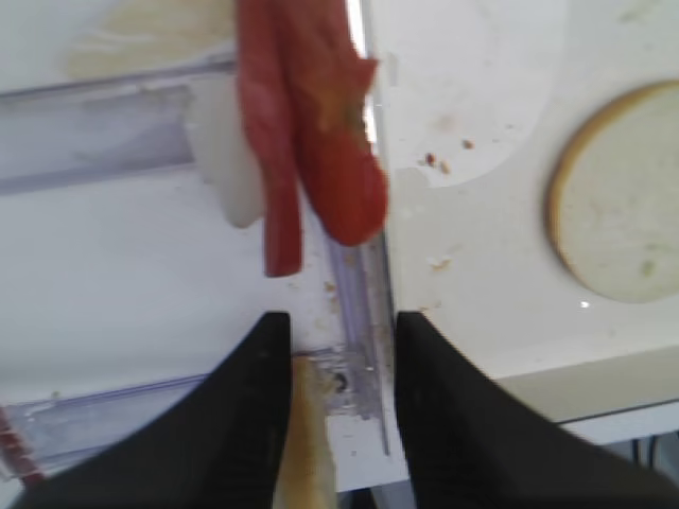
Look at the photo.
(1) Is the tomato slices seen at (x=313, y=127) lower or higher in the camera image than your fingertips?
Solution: The tomato slices seen at (x=313, y=127) is higher in the camera image.
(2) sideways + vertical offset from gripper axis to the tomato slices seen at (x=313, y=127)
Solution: It's 0.8 centimeters left and 4.3 centimeters up.
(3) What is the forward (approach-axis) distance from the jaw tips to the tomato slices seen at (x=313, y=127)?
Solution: Around 4.6 centimeters forward.
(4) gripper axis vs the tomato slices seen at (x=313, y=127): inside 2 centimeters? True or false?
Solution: false
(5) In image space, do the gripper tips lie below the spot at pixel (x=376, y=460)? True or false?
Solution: False.
